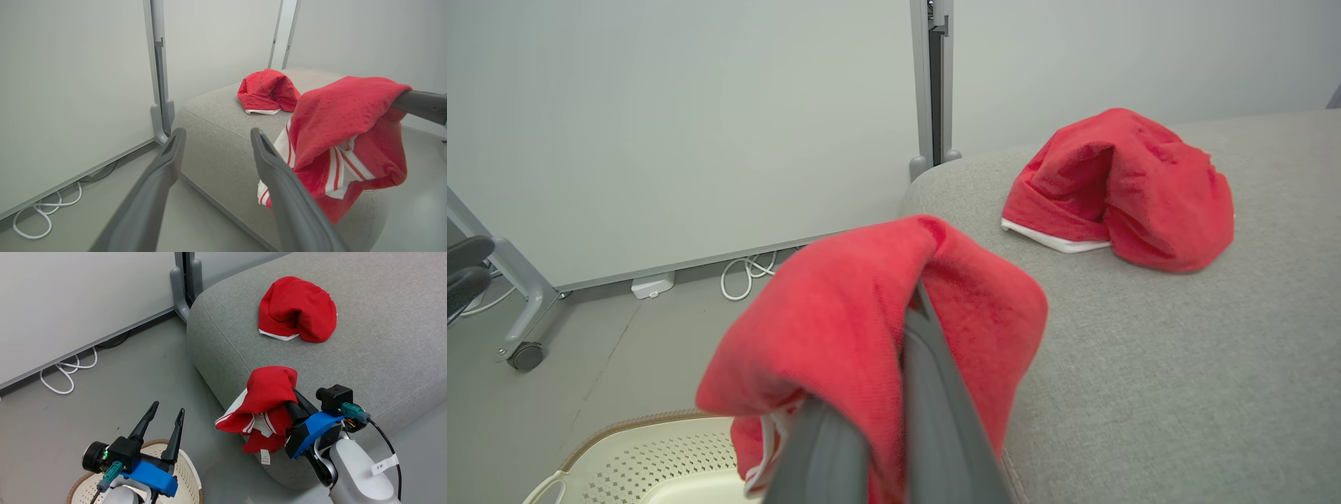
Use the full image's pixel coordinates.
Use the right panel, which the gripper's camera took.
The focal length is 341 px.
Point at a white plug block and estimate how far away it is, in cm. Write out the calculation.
Position in the image: (649, 286)
Edges: (633, 291), (673, 282)
Apparent size = sqrt((673 - 633)^2 + (291 - 282)^2) = 41 px
True size ≈ 9.9 cm
Distance = focal length * true size / apparent size = 341 * 9.9 / 41 = 82.3 cm
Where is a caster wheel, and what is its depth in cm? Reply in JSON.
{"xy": [525, 356], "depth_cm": 69.4}
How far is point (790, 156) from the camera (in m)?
0.706
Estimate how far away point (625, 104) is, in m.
0.595
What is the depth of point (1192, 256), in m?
0.240
